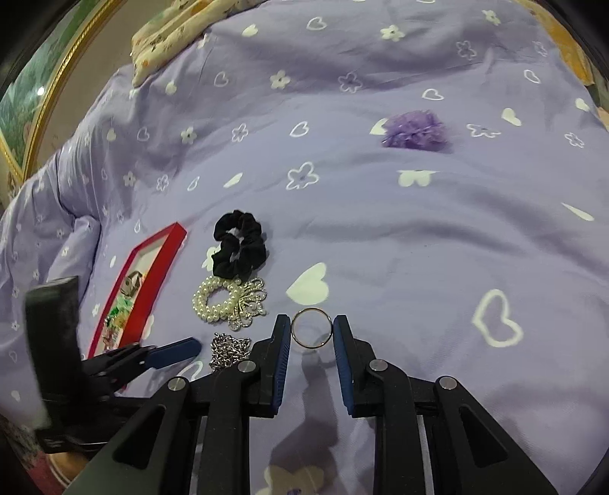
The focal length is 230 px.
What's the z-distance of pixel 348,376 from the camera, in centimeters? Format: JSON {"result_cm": 7.8}
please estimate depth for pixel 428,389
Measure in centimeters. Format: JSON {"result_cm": 6.7}
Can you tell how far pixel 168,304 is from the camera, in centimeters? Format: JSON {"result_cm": 26.5}
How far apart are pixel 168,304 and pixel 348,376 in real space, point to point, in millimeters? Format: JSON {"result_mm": 273}
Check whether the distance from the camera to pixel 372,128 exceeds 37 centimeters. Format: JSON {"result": false}
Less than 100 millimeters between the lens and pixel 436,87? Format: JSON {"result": false}
